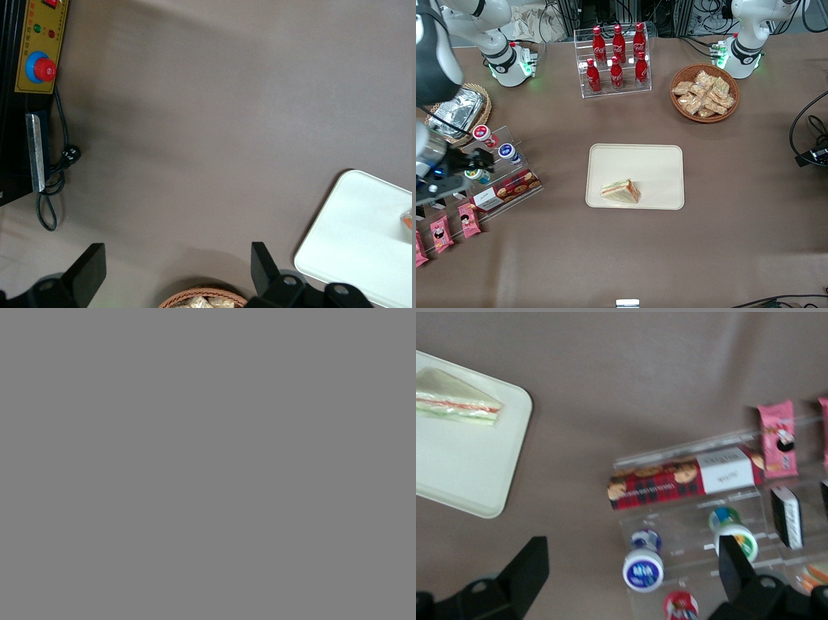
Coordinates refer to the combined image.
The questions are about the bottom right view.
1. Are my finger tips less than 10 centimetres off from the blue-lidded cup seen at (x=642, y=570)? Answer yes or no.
No.
